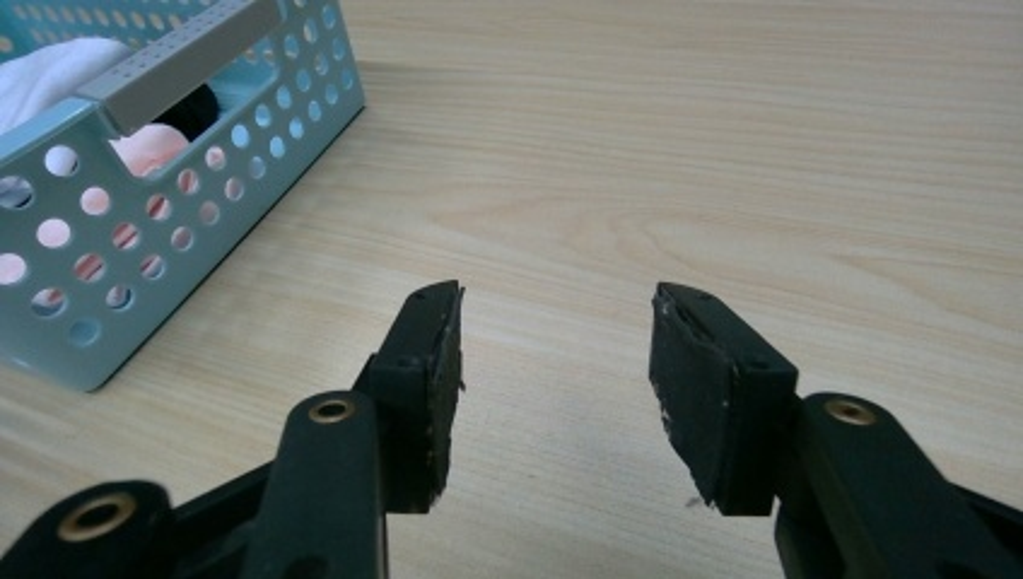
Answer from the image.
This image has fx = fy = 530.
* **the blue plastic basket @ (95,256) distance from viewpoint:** 16.9 cm
